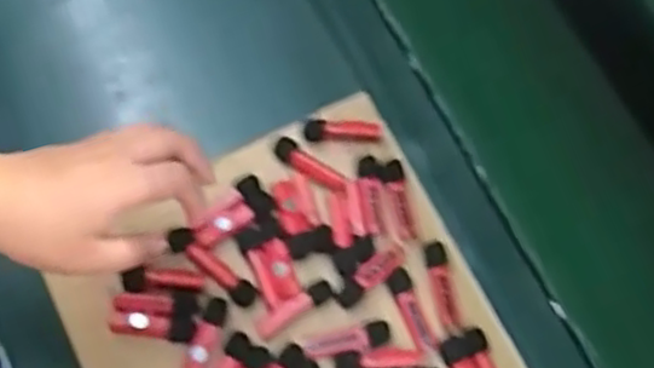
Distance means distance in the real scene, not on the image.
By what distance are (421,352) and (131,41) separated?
374mm

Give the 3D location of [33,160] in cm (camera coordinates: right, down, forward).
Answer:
(-17.0, -1.4, 46.0)

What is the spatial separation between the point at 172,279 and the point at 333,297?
12.3 centimetres

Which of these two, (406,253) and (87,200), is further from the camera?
(406,253)

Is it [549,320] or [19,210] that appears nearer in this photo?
[19,210]

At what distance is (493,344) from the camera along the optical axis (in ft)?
1.975

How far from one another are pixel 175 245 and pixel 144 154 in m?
0.161

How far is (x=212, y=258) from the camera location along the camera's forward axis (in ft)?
2.014

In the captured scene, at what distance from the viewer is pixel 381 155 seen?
0.648m

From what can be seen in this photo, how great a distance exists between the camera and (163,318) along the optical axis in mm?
601

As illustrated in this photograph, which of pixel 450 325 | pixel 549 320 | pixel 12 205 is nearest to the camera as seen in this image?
pixel 12 205

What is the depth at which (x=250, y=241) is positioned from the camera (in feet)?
2.054

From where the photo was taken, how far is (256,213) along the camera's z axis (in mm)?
628

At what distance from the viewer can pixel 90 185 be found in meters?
0.451

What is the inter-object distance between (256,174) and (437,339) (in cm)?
19.1

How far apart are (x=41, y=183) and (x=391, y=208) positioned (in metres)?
0.282

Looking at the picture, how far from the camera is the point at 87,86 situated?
2.266 feet

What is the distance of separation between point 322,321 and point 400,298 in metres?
0.062

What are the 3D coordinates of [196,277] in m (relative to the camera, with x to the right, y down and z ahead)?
(-0.100, 0.072, 0.611)

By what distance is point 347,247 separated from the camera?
61.8 cm

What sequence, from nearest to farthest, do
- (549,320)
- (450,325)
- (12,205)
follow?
(12,205)
(450,325)
(549,320)

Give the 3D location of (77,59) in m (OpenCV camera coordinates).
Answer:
(-0.218, -0.108, 0.696)
